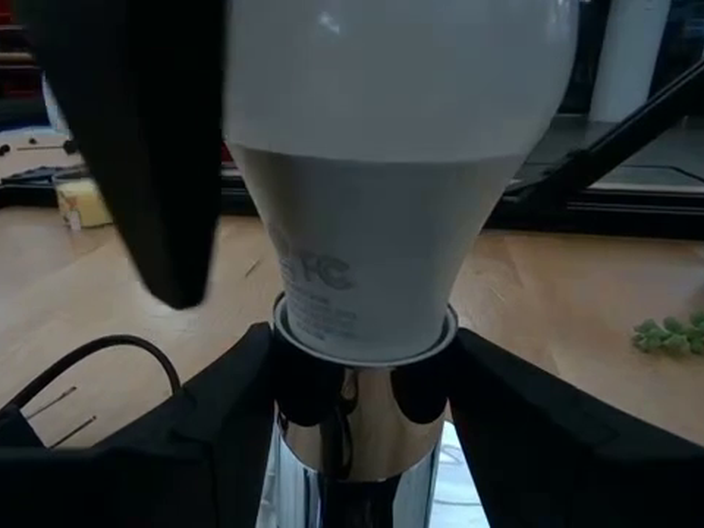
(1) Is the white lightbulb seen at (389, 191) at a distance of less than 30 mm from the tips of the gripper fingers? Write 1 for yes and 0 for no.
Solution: 0
